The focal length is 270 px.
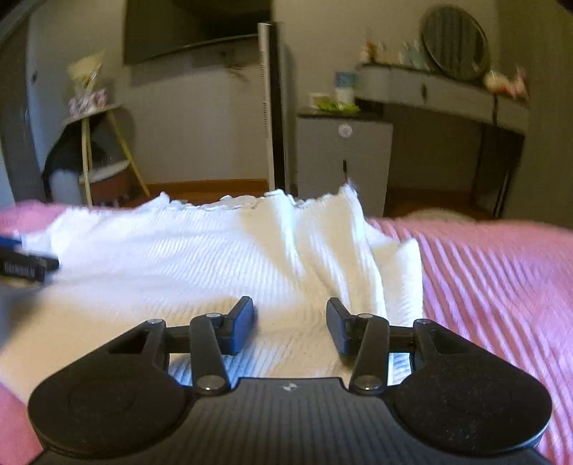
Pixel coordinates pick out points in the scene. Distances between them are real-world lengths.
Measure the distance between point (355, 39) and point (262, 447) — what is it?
154.2 cm

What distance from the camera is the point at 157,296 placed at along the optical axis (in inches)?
6.49

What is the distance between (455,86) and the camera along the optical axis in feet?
2.738

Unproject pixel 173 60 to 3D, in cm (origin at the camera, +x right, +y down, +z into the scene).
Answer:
(-72.2, -113.7, 125.2)

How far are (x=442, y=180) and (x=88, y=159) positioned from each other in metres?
2.297

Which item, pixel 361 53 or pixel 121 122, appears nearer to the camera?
pixel 361 53

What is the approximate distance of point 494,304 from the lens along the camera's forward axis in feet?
0.502

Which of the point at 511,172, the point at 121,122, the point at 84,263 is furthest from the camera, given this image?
the point at 121,122

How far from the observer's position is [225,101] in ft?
4.623

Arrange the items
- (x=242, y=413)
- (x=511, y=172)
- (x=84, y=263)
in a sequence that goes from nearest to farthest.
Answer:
(x=242, y=413)
(x=84, y=263)
(x=511, y=172)

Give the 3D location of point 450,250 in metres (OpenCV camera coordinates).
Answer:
(0.143, 0.006, 0.208)

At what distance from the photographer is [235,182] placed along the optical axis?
1679 millimetres

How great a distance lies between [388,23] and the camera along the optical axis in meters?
0.976

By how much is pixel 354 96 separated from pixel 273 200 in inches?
48.30

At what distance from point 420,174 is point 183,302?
165.3cm

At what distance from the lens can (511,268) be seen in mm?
180

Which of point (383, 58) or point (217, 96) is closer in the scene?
point (383, 58)

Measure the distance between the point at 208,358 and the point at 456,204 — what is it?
71.34 inches

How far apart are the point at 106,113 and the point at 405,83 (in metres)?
1.809

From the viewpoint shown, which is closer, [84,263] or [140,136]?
[84,263]

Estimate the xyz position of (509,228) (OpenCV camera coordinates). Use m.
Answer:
(0.258, -0.018, 0.235)

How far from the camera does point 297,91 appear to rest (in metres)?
1.260

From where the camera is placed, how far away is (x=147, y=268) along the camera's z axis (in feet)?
0.645
